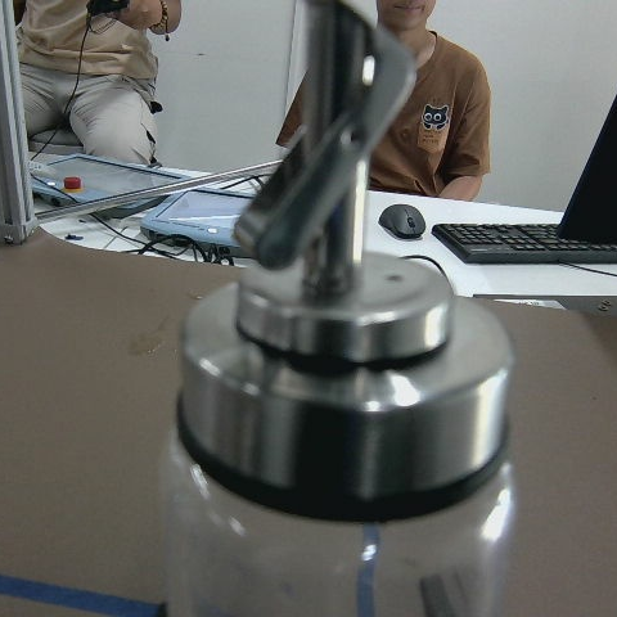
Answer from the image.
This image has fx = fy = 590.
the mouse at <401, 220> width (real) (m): 0.08
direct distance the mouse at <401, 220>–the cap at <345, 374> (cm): 90
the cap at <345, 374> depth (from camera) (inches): 8
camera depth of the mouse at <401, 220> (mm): 1047
